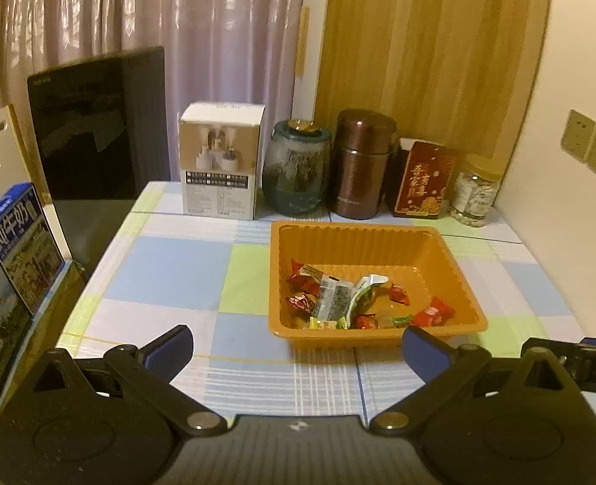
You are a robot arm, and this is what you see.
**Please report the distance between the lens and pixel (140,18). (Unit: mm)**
1053mm

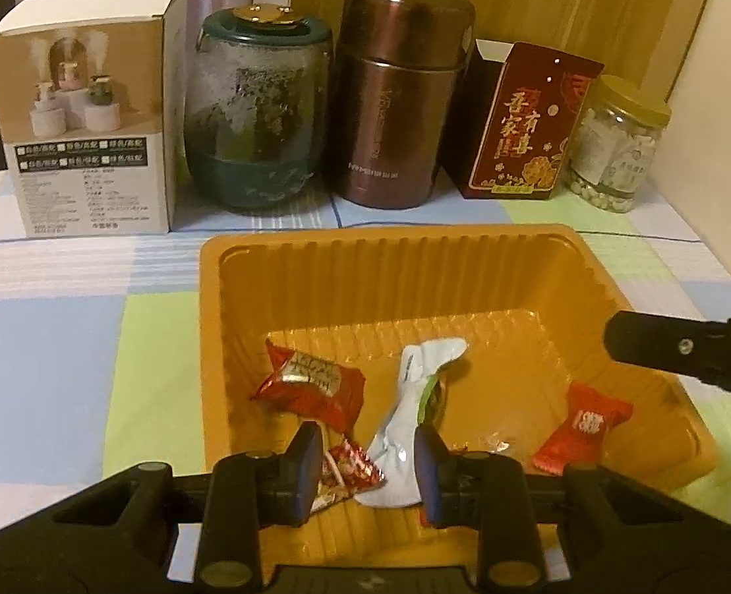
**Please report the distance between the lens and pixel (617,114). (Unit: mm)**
452mm

